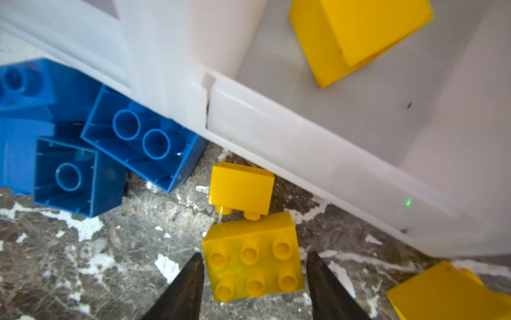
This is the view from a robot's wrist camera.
1. is the yellow lego at (251,250) thinner than 90 millimetres across
yes
2. Depth of the sorted yellow brick at (346,31) from the viewer in mm? Leave out the unit.
62
3. What is the distance between the camera and the blue lego at (157,148) in mm? Leave out the unit.
87
